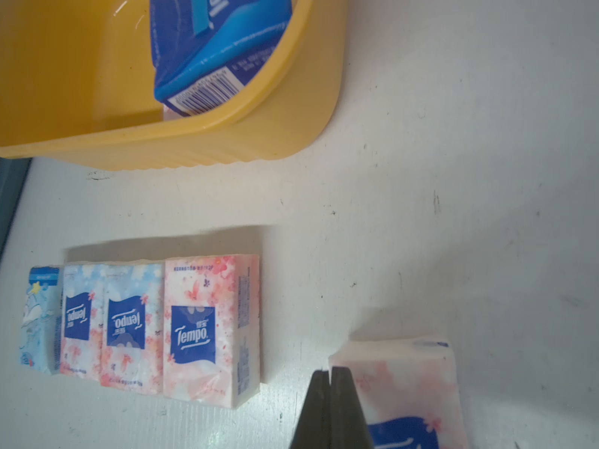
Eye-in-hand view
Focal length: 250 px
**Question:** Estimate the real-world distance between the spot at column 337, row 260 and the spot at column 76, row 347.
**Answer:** 185 millimeters

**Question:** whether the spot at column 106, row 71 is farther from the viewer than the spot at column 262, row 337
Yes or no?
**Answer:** yes

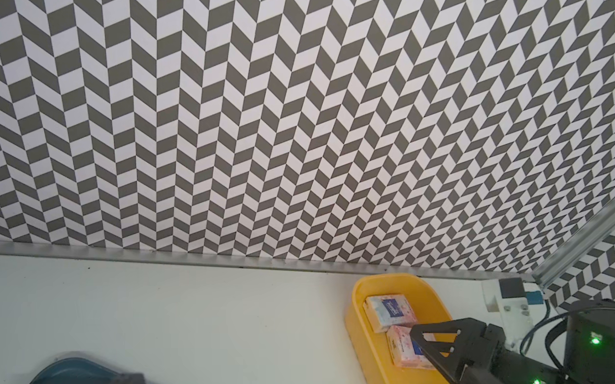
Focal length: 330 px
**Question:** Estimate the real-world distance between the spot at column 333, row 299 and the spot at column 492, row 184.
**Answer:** 327 millimeters

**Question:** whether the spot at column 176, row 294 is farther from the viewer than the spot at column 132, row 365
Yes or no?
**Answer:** yes

